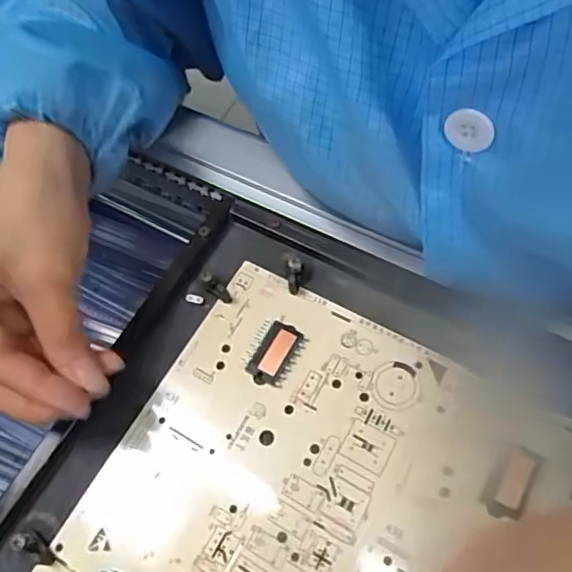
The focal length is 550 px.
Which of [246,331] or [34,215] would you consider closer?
[34,215]

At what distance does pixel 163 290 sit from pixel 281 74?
0.456ft

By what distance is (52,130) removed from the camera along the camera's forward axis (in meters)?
0.277

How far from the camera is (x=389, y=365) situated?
0.298 meters

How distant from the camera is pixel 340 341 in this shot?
0.306 m

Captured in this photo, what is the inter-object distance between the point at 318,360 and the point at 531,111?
0.530 feet

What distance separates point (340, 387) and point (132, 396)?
114mm

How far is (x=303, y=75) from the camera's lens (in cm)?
25.2

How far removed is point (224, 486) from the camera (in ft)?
0.911

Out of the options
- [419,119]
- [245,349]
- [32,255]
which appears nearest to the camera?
[419,119]

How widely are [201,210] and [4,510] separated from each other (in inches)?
8.75

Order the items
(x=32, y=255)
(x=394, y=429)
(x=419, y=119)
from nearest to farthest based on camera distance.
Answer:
(x=419, y=119) → (x=32, y=255) → (x=394, y=429)

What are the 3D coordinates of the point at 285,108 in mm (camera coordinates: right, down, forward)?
(0, -86, 266)

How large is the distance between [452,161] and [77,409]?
19.8cm

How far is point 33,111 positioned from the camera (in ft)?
0.885

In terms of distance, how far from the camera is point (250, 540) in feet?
0.871

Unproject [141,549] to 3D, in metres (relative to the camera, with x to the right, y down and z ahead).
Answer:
(-0.070, 0.128, 0.268)

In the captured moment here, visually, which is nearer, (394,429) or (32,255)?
(32,255)

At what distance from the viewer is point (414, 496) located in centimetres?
26.7

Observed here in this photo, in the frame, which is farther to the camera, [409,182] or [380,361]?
[380,361]

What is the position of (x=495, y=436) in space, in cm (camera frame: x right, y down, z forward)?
(10.4, 7.5, 27.4)

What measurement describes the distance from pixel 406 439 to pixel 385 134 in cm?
14.9

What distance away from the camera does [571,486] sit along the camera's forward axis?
26.3cm
